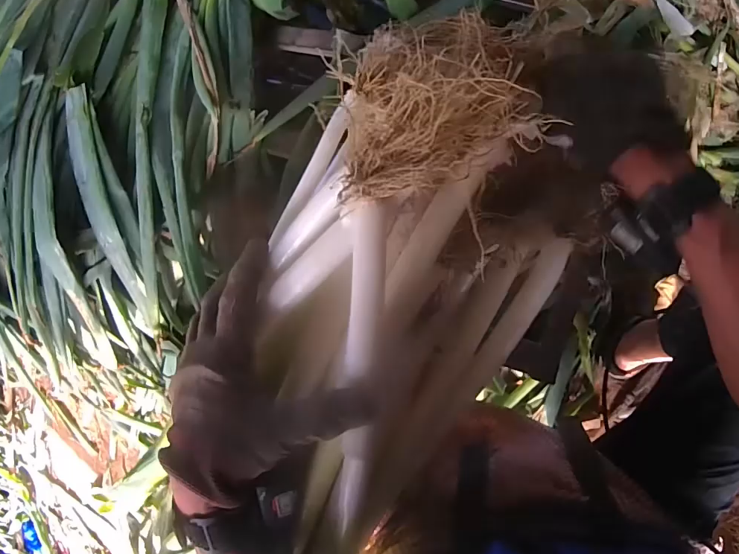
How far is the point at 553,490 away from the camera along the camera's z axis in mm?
359

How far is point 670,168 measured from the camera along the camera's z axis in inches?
9.07

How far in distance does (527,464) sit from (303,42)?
644mm

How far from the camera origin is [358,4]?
76.9cm

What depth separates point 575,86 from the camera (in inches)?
10.11

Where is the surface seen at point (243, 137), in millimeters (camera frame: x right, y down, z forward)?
(-179, -192, 598)

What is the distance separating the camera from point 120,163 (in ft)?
1.69

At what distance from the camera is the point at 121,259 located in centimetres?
51.6

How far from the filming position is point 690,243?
0.23 metres

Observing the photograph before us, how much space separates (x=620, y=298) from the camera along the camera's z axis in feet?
2.20

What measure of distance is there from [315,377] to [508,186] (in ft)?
0.60

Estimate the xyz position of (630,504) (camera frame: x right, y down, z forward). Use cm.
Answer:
(23.7, 21.5, 33.7)

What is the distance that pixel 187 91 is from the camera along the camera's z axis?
20.84 inches

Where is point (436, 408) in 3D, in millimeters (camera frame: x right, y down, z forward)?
(49, 100, 334)
